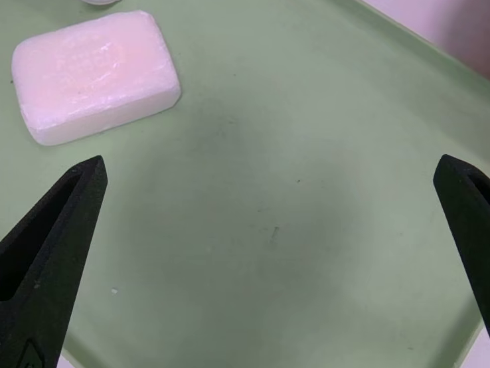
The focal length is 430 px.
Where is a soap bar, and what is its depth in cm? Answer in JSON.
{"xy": [93, 70], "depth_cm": 23.4}
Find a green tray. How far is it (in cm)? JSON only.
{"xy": [277, 299], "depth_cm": 22.3}
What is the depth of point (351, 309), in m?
0.223
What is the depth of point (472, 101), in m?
0.266
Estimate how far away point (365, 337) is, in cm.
21.8
